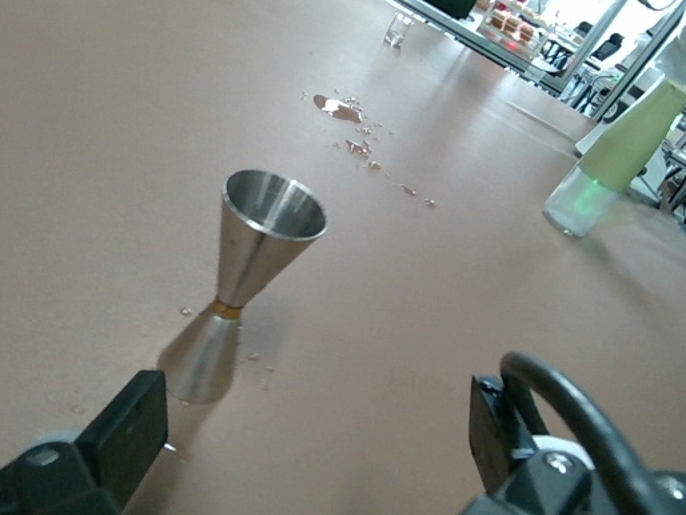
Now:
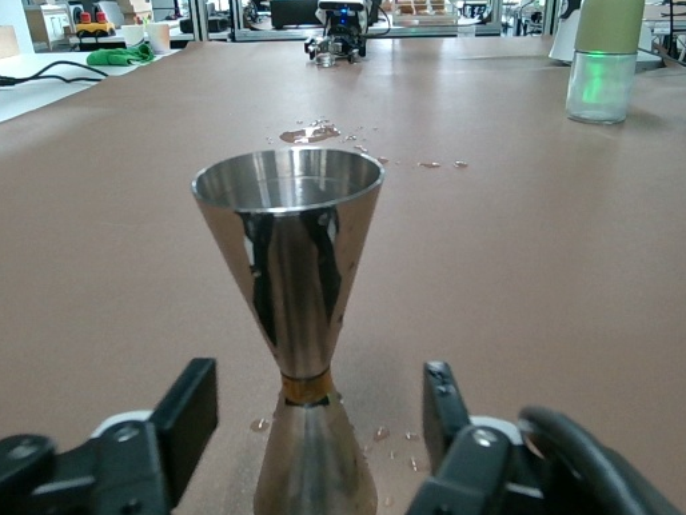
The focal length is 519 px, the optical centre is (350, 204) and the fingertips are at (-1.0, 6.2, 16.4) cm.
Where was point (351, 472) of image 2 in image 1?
[222, 367]
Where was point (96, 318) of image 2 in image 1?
[111, 181]
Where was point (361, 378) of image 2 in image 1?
[261, 318]
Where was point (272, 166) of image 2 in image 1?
[275, 187]
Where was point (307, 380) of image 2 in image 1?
[228, 307]
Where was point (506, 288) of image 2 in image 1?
[391, 314]
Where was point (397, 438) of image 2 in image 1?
[261, 364]
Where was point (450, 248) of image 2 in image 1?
[375, 265]
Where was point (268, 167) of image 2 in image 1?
[272, 183]
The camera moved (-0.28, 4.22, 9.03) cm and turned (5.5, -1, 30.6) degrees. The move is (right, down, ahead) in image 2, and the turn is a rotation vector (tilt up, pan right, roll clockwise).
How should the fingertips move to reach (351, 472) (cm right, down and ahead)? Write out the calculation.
Match in image 1: (222, 367)
Lens distortion: small
With the camera's turn undone = (222, 367) rotated by (-5.5, 1, -30.6) degrees = (344, 463)
Shift in y = 463 - 472 = -9 px, too small to triangulate
Depth by eye ≈ 14.9 cm
Right of the camera = (x - centre x) * depth / focal length = (351 - 350) * 14.9 / 519 = 0.0 cm
Down from the camera = (y - centre y) * depth / focal length = (472 - 204) * 14.9 / 519 = 7.7 cm
Offset = (right, down, depth) - fingertips = (0.0, 7.7, 14.9) - (-1.0, 6.2, 16.4) = (1.0, 1.5, -1.5) cm
Would closing now pinch that exact spot? maybe
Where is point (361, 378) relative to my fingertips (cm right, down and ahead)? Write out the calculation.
Match in image 1: (261, 318)
Lens distortion: small
With the camera's turn undone = (261, 318) rotated by (-5.5, 1, -30.6) degrees = (353, 397)
Shift in y = 397 - 378 = 19 px
Pixels from centre = 397 - 204 = 193 px
Depth = (focal length * move down - pixels from centre * move ahead) / shift = (519 * 4.22 - 193 * 9.03) / 19 = (2190.18 - 1742.79) / 19 = 447.39 / 19 = 23.5 cm
Right of the camera = (x - centre x) * depth / focal length = (361 - 350) * 23.5 / 519 = 0.5 cm
Down from the camera = (y - centre y) * depth / focal length = (378 - 204) * 23.5 / 519 = 7.9 cm
Offset = (right, down, depth) - fingertips = (0.5, 7.9, 23.5) - (-1.0, 6.2, 16.4) = (1.5, 1.7, 7.1) cm
Would closing now pinch that exact spot? no
